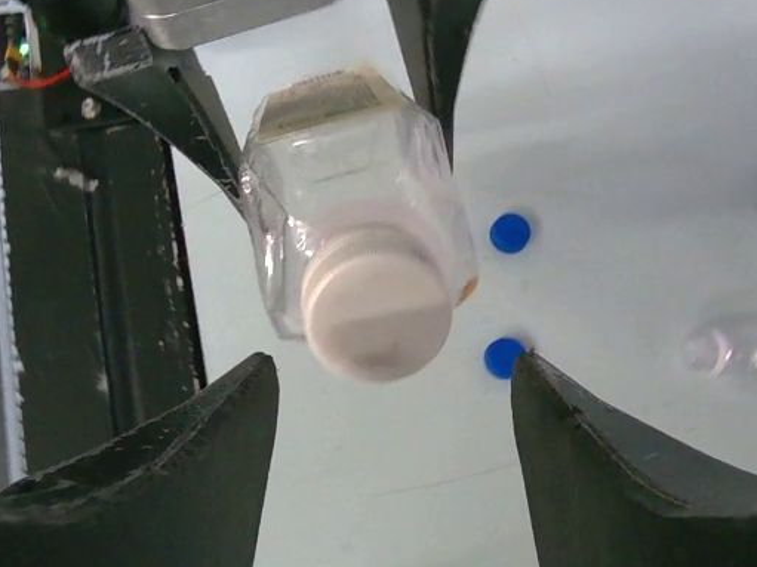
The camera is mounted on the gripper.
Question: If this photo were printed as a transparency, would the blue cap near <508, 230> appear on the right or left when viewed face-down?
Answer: Left

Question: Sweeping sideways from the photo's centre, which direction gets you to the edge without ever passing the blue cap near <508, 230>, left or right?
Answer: Left

